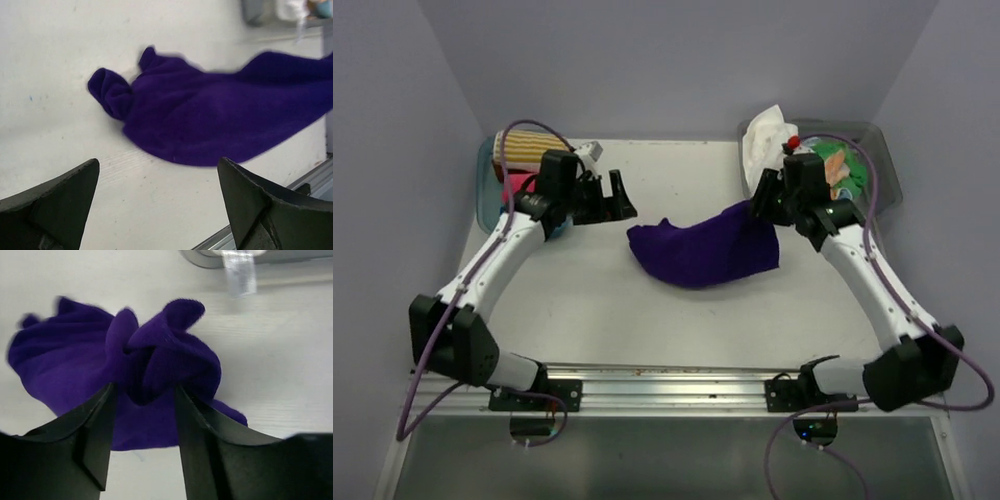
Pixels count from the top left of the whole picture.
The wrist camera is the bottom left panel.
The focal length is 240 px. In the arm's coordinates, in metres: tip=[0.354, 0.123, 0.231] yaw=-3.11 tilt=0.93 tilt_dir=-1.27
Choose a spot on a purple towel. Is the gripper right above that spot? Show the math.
Purple towel: at (156, 353)
Spot straight below the gripper: (144, 388)
Gap right in the image ≈ 0.011 m
Gap up in the image ≈ 0.022 m
Image right, in the arm's axes = (cos(yaw), sin(yaw)) = (cos(-3.11), sin(-3.11)) = (-1.000, -0.032)
Image up, in the arm's axes = (-sin(yaw), cos(yaw)) = (0.032, -1.000)
Move = gap right × image right + gap up × image up = 0.011 × (-1.000, -0.032) + 0.022 × (0.032, -1.000) = (-0.010, -0.022) m
Target = tip + move = (0.354, 0.123) + (-0.010, -0.022) = (0.344, 0.101) m
Distance to move = √((-0.010)² + (-0.022)²) = 0.024 m
Lined up (within 0.02 m)? 0.024 ≥ 0.02, so no
